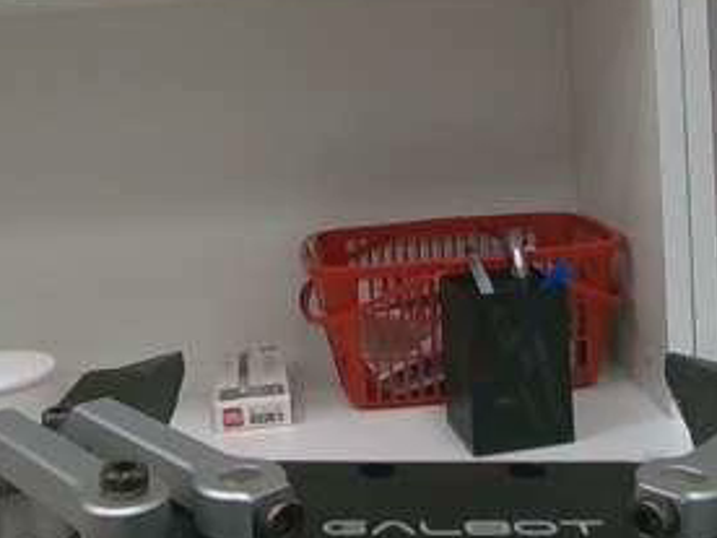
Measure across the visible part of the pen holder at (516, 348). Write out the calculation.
Real size ≈ 8.9 cm
Opposite edges: (442, 348), (572, 348)
Size in pixels = 572 - 442 = 130 px
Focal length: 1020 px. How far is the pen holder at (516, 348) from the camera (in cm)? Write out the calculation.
Distance from the camera = focal length · real size / size in pixels = 1020 · 8.9 / 130 = 69.8 cm
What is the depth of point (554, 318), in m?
0.680
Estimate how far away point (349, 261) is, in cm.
91.6
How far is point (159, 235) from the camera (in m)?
0.923
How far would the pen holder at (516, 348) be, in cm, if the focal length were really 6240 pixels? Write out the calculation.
Distance from the camera = focal length · real size / size in pixels = 6240 · 8.9 / 130 = 427.2 cm
